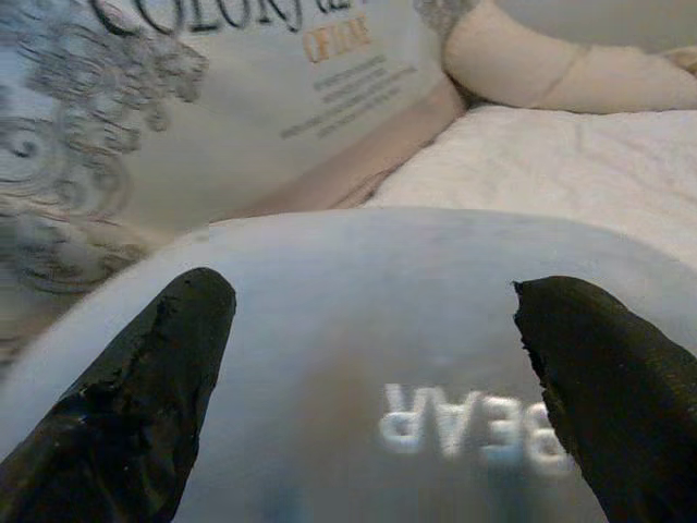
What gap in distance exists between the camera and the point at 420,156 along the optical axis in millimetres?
764

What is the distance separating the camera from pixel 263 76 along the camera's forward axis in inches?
19.96

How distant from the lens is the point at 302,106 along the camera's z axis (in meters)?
0.564

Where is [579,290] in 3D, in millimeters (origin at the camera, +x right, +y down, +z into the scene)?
(44, 6, 83)

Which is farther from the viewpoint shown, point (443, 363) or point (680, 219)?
point (680, 219)

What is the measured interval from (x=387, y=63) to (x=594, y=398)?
0.745 meters

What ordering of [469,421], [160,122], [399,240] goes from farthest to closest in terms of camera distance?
[160,122], [399,240], [469,421]

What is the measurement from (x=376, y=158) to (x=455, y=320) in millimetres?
556

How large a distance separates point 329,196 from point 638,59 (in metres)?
0.707

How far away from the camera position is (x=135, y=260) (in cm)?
39.0

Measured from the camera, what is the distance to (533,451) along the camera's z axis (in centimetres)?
14.1

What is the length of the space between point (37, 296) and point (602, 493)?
0.380m

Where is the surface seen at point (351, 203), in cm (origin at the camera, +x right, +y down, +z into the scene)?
(0.5, -7.6, 62.7)

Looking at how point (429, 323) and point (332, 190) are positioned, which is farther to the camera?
point (332, 190)

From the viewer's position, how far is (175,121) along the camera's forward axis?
421 millimetres

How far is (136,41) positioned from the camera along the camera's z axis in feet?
1.262

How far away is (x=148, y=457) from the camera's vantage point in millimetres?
63

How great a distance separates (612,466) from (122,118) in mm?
418

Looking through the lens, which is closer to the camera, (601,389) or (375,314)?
(601,389)

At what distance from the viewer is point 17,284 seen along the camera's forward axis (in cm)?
32.0

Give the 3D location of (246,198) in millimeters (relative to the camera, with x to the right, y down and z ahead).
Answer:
(-116, -66, 504)

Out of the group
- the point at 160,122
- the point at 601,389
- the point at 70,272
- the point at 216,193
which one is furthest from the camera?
the point at 216,193

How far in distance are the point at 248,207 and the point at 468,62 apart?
2.138ft
